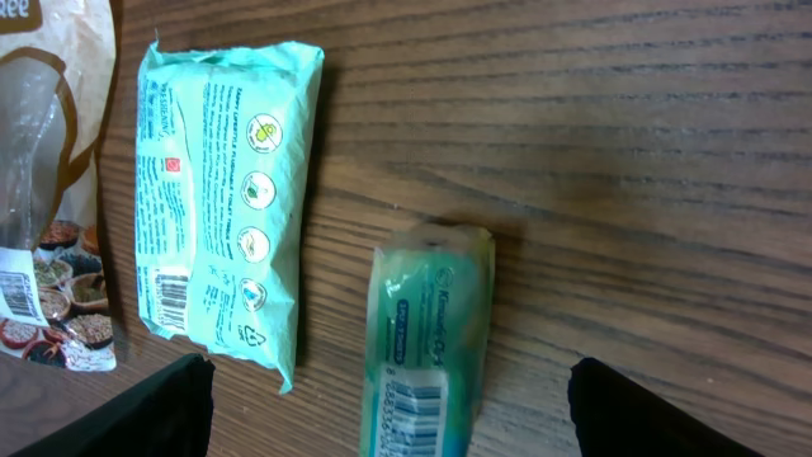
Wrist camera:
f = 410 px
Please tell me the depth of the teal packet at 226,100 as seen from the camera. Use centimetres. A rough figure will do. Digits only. 14
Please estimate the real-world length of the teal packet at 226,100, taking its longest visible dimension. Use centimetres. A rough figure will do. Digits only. 12
